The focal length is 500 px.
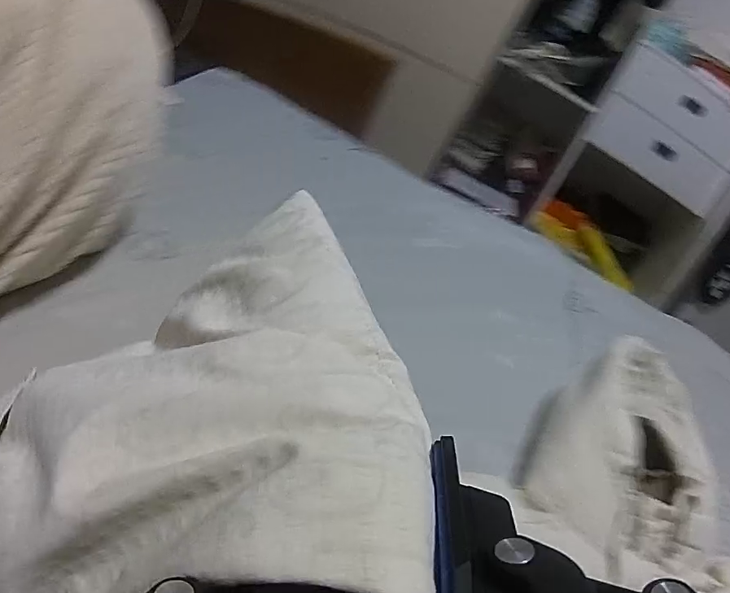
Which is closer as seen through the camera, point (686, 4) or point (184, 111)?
point (184, 111)

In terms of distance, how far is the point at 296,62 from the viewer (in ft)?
3.519

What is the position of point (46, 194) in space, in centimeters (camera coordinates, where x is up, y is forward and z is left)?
(9.6, 38.3, 29.1)

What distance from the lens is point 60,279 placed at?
474mm

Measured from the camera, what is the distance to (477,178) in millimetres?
1831

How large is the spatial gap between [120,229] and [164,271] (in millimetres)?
102

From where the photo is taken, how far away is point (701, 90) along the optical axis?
4.052ft

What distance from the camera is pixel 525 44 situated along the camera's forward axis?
1450 millimetres

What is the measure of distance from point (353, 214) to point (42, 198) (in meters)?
0.513

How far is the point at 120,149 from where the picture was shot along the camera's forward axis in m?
0.446

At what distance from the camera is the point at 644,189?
1.821m

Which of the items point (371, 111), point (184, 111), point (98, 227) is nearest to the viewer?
point (98, 227)

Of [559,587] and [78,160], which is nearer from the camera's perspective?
[559,587]

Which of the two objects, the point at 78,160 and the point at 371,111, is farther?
the point at 371,111

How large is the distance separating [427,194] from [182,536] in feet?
3.157

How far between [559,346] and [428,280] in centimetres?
23.2

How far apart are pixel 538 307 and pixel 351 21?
116.8cm

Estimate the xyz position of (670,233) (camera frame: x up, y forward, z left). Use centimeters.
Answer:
(25.2, 160.2, -112.3)

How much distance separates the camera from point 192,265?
1.893 feet

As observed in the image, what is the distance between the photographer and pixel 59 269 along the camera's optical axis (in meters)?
0.464

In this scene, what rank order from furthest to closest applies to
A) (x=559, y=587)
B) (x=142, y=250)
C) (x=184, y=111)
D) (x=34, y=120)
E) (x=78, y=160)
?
(x=184, y=111) → (x=142, y=250) → (x=78, y=160) → (x=34, y=120) → (x=559, y=587)

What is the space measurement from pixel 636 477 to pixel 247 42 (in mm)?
1174

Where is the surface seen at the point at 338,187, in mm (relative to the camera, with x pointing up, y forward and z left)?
(192, 873, 49)
